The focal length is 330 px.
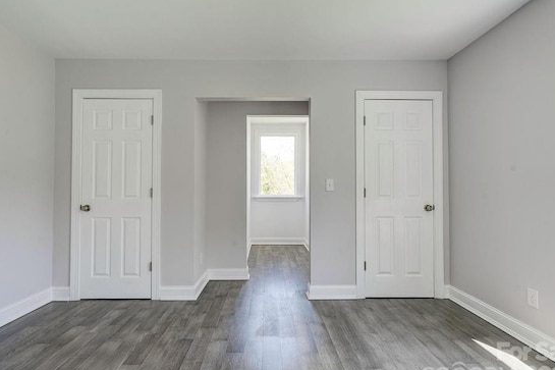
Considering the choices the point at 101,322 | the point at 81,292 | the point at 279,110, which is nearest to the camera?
the point at 101,322

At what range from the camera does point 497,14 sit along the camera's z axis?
252 centimetres

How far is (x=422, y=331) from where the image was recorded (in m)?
2.57

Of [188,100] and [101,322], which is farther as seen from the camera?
[188,100]

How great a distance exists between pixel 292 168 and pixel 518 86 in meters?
4.37

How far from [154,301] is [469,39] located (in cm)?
386

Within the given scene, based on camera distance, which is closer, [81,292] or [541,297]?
[541,297]

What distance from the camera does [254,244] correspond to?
21.2ft

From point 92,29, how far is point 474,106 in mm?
3411

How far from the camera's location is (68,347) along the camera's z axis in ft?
7.59

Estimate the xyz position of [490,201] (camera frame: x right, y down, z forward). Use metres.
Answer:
(1.81, 0.14, 2.80)

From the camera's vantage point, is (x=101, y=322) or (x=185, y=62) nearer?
(x=101, y=322)

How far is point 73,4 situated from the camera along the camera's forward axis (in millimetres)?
2382

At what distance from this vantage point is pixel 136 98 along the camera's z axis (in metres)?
3.35

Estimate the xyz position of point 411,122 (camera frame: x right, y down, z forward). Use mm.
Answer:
(1402, -648, 3428)

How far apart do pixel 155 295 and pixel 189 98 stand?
2.03 m

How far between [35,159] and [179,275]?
1748 mm

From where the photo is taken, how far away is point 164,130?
3362mm

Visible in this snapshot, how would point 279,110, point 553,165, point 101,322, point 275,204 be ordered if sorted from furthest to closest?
point 275,204 > point 279,110 > point 101,322 > point 553,165

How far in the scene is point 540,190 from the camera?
90.1 inches

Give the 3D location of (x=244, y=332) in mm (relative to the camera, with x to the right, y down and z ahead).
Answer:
(-252, 1144, 2545)

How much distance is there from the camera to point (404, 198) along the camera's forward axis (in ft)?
11.2

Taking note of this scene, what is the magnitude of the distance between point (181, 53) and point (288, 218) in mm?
4008
